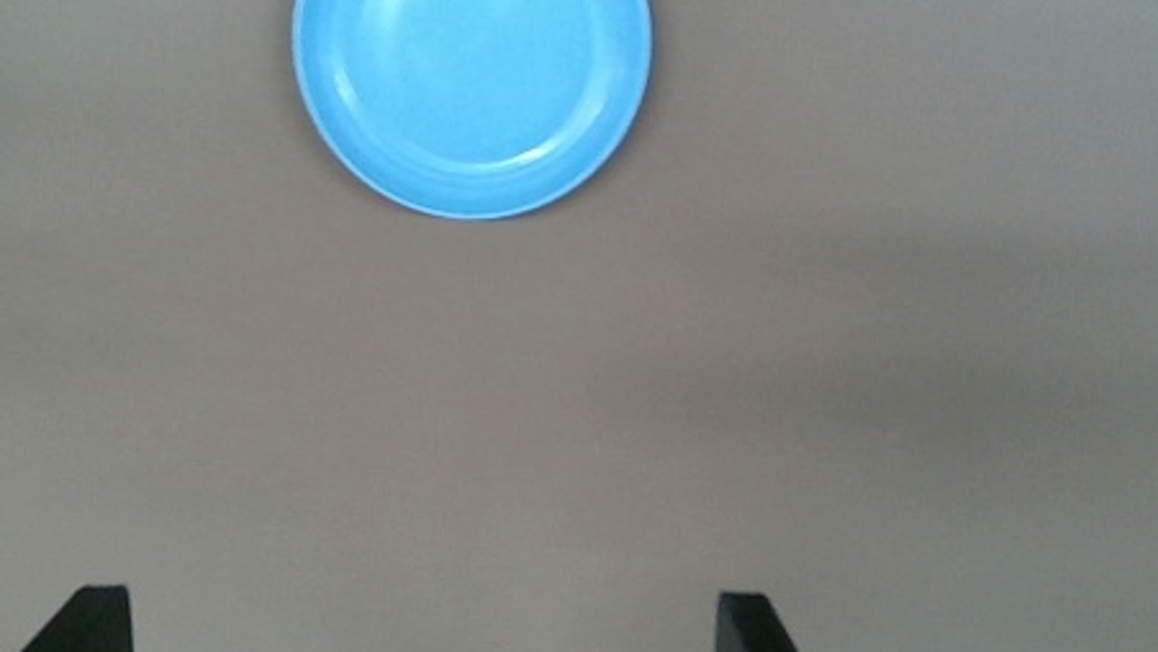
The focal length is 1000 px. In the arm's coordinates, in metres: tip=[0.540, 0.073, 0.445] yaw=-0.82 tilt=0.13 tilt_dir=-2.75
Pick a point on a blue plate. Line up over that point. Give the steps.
Blue plate: at (473, 24)
Spot straight below the gripper: (507, 183)
Error right in the image ~ -0.018 m
Error up in the image ~ 0.091 m
Image right, in the arm's axes = (cos(yaw), sin(yaw)) = (cos(-0.82), sin(-0.82)) = (0.682, -0.731)
Image up, in the arm's axes = (-sin(yaw), cos(yaw)) = (0.731, 0.682)
Move = error right * image right + error up * image up = -0.018 * (0.682, -0.731) + 0.091 * (0.731, 0.682) = (0.054, 0.075) m
Target = tip + move = (0.540, 0.073) + (0.054, 0.075) = (0.594, 0.148) m
Length of the move = sqrt(0.054**2 + 0.075**2) = 0.092 m
Lined up already (within 0.02 m)? 0.092 >= 0.02, so no
